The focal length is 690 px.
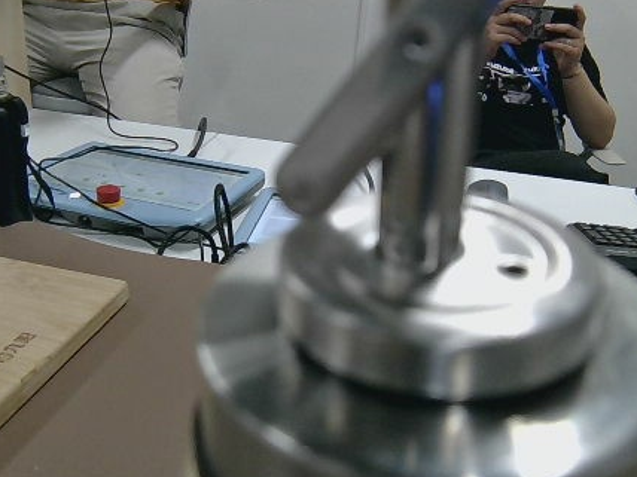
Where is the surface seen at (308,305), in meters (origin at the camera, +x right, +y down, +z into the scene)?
(-0.002, 0.013, 0.136)

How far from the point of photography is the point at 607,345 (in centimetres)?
14.6

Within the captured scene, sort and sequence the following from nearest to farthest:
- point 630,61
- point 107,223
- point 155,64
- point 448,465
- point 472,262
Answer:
point 448,465 < point 472,262 < point 107,223 < point 155,64 < point 630,61

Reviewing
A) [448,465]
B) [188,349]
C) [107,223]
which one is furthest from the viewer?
[107,223]

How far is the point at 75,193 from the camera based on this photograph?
2.804 ft

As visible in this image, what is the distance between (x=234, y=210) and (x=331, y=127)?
2.540 feet

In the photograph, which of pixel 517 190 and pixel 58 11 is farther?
pixel 58 11

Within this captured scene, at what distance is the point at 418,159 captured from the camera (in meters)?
0.13

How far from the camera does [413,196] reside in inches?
5.29

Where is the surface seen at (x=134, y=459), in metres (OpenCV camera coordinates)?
(-0.097, 0.117, 0.360)

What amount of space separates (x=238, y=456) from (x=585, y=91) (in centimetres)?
178.5

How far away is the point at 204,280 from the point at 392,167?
42.1 cm

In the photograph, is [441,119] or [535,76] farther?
[535,76]

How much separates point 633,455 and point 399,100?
0.263 ft

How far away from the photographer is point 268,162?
1.13m

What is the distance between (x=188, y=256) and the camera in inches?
30.55

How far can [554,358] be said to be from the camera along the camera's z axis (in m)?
0.13

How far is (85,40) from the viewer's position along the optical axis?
5.080 ft

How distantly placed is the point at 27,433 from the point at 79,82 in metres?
1.35

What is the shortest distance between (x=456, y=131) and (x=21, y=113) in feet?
2.04

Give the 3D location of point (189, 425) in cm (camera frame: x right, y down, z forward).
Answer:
(-7.3, 10.6, 38.7)

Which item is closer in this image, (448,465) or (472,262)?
(448,465)

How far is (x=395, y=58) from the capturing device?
4.79 inches
